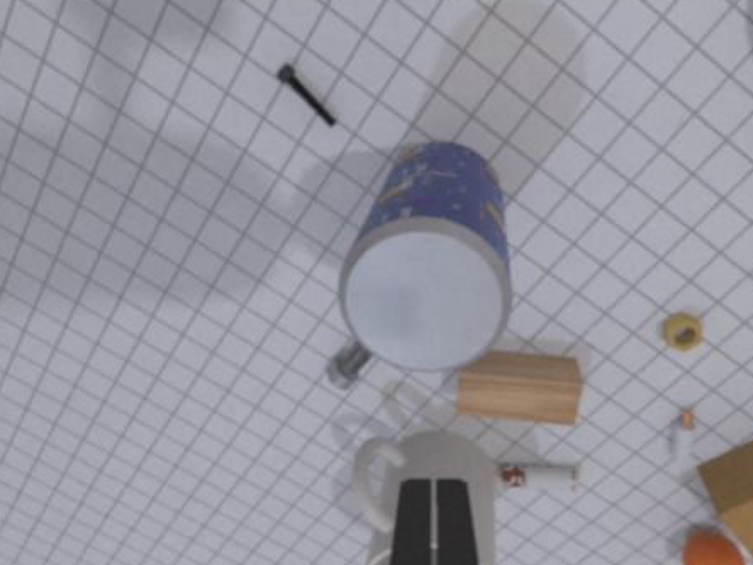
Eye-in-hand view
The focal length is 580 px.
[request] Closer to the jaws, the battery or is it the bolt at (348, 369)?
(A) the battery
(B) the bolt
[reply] B
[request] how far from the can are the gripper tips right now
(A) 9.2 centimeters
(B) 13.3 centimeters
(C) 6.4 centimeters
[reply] A
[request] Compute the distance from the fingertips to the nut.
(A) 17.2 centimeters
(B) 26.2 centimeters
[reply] B
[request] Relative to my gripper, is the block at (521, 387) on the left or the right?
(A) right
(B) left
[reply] A
